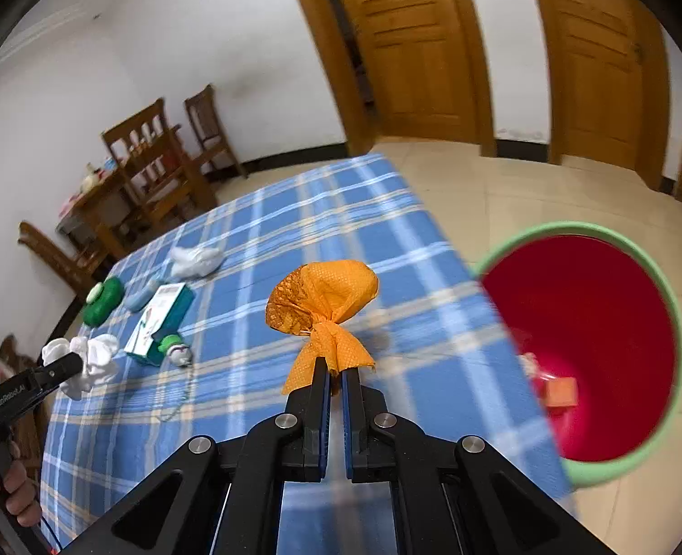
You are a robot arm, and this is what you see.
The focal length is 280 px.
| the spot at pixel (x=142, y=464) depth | 5.5 inches |
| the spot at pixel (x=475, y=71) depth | 44.3 inches |
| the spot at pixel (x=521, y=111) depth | 44.9 inches |
